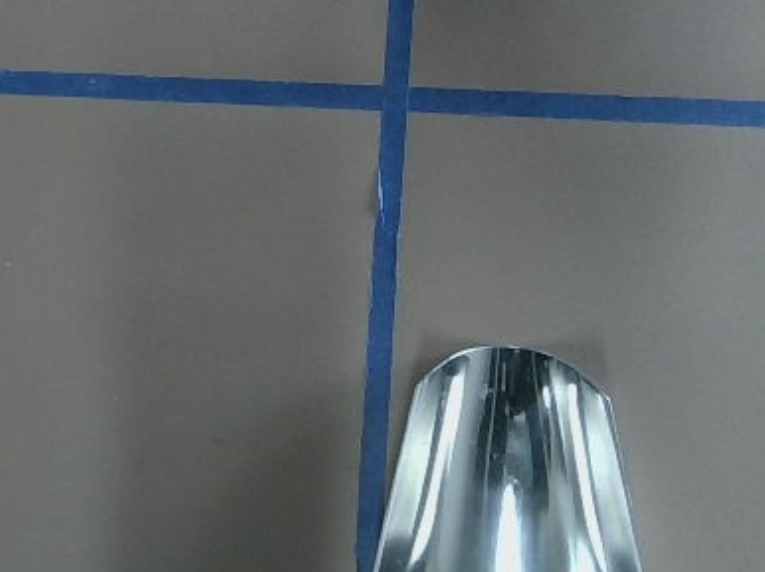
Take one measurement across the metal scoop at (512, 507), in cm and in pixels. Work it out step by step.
Actual size ≈ 8.6 cm
Opposite edges: (387, 507), (629, 507)
Size in pixels = 629 − 387 = 242 px
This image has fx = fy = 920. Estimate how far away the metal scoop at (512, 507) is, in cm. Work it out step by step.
Depth = focal length × actual size ÷ size in pixels = 920 × 8.6 ÷ 242 = 32.7 cm
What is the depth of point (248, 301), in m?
0.360
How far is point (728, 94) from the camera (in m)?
0.346
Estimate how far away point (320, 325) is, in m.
0.357
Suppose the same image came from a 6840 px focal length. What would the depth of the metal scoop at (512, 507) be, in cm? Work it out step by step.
Depth = focal length × actual size ÷ size in pixels = 6840 × 8.6 ÷ 242 = 243.1 cm
